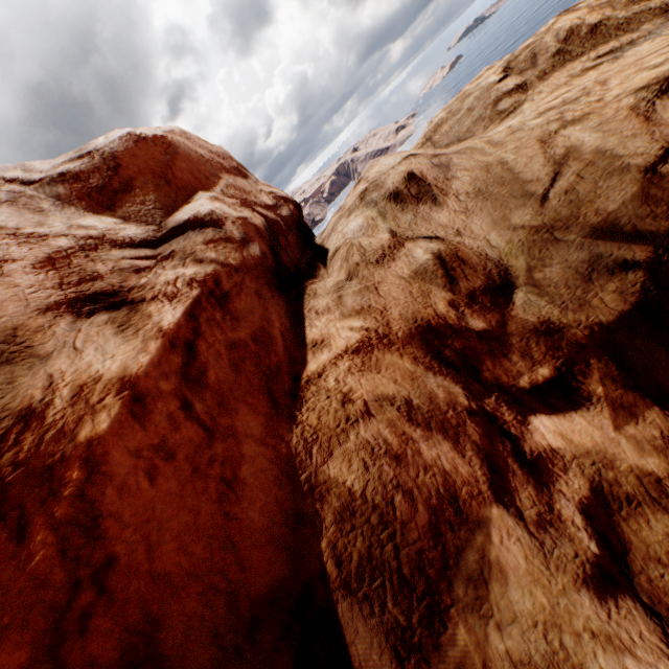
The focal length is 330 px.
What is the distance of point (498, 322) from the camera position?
4055mm

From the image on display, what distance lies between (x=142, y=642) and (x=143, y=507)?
0.79 meters

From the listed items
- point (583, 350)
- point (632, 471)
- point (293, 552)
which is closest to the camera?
point (293, 552)

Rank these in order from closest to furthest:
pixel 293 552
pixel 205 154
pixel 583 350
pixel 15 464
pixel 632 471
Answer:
pixel 15 464 → pixel 293 552 → pixel 632 471 → pixel 583 350 → pixel 205 154

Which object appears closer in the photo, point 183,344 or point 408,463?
point 408,463

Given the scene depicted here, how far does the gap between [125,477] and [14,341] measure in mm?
1525

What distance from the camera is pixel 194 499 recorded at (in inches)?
97.8

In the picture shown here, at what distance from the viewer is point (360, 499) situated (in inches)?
102

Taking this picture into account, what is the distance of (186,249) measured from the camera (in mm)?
3834

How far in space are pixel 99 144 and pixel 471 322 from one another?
19.6 ft

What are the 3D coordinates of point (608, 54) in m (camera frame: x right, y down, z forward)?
(4.69, -4.78, 5.72)

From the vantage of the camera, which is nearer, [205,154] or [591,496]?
[591,496]

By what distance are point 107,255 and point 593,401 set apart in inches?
208

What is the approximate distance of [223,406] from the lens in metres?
2.94

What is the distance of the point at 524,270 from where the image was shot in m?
4.37

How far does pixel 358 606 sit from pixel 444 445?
4.65 ft

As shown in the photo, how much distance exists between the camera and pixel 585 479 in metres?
2.96

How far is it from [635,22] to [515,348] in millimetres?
6538

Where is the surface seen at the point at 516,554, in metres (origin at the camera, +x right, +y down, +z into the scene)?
(1.37, 1.66, 2.52)

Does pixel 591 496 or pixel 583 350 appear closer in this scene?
pixel 591 496

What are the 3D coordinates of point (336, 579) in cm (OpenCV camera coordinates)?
(1, 186, 254)

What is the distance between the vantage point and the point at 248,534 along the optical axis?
102 inches

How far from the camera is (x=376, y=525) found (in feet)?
8.14
